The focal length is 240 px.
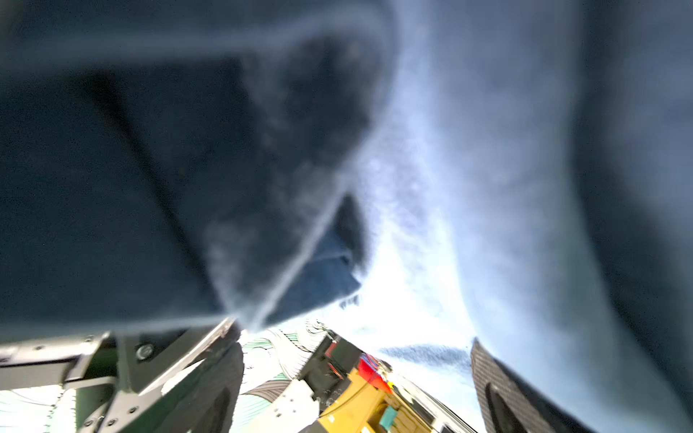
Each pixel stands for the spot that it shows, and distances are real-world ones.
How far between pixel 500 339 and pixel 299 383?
0.55 m

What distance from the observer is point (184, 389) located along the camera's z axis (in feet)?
0.23

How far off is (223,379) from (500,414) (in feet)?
0.31

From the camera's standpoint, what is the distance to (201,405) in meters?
0.07

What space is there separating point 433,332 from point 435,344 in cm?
1.2

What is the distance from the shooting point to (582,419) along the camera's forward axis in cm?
6.3

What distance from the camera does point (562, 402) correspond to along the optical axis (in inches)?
2.58

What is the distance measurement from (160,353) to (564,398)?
0.19 meters

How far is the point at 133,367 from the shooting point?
14.1cm

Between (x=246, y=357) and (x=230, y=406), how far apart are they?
765mm

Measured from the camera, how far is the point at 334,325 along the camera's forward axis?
0.15 metres

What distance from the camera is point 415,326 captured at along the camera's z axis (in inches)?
4.28

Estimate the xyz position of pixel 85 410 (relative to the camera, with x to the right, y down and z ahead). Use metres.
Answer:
(-0.229, 0.156, 0.208)

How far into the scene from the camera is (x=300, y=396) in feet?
1.59

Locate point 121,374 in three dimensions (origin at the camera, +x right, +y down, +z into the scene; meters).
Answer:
(-0.136, 0.088, 0.143)

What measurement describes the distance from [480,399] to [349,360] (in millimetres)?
497

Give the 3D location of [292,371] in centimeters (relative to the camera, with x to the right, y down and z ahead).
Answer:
(-20.4, 50.0, 82.5)

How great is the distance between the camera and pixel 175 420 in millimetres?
65
